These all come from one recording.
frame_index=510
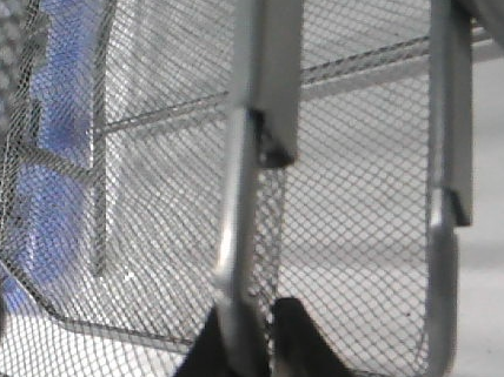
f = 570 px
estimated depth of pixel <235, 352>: 9.1 centimetres.
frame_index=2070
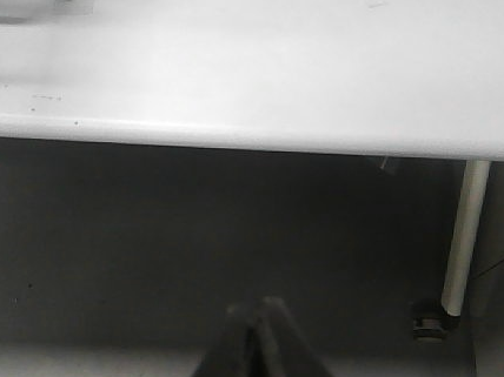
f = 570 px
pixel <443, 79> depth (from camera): 44.0 centimetres.
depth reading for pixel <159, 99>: 42.3 centimetres.
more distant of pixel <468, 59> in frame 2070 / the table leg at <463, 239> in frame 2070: The table leg at <463, 239> in frame 2070.
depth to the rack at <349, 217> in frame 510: 22.7 centimetres.
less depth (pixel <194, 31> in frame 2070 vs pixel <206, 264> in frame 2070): Pixel <194, 31> in frame 2070.
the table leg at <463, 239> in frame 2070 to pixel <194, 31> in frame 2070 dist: 68.8 centimetres.
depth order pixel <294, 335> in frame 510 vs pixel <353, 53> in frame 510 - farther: Pixel <353, 53> in frame 510.
